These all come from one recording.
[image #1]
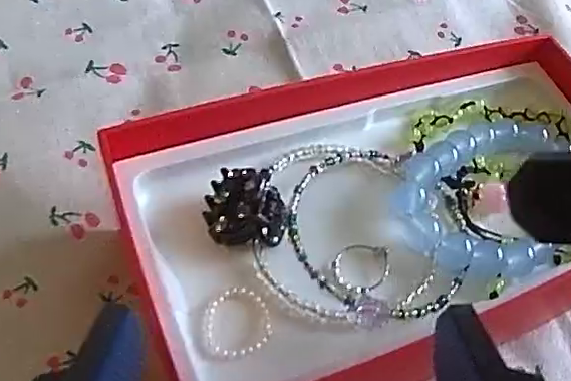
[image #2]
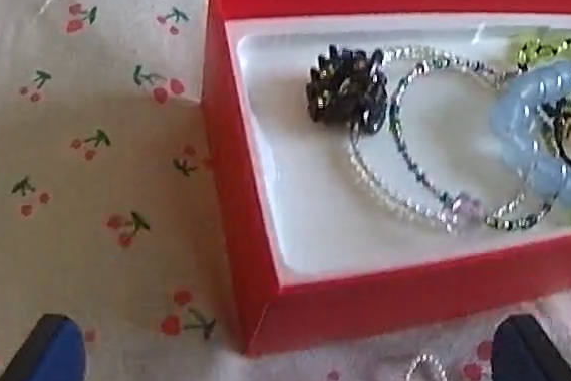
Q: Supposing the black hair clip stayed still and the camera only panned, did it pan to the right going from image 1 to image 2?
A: no
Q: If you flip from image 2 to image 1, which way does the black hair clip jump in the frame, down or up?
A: down
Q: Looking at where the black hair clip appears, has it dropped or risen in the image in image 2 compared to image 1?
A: risen
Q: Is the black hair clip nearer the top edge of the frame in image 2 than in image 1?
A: yes
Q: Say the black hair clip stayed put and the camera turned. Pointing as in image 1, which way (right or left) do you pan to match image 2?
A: left
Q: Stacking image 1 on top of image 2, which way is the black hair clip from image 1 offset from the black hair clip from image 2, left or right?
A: left
